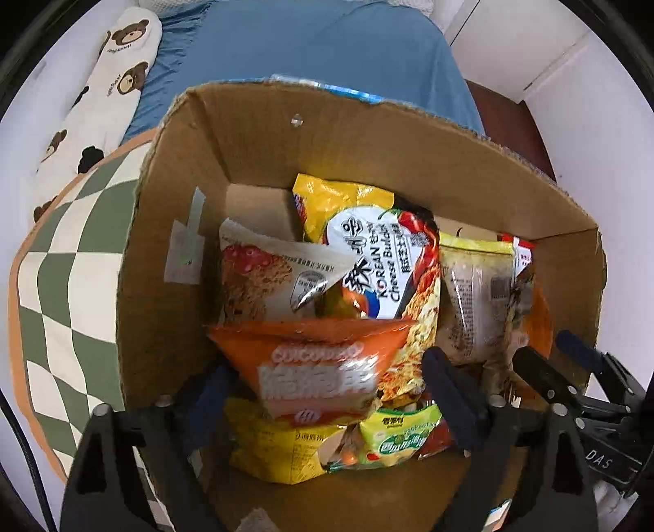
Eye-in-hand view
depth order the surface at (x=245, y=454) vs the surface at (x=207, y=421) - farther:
the surface at (x=245, y=454)
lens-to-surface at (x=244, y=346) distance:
8.9 centimeters
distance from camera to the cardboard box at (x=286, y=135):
10.9 centimeters
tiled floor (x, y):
tiled floor not visible
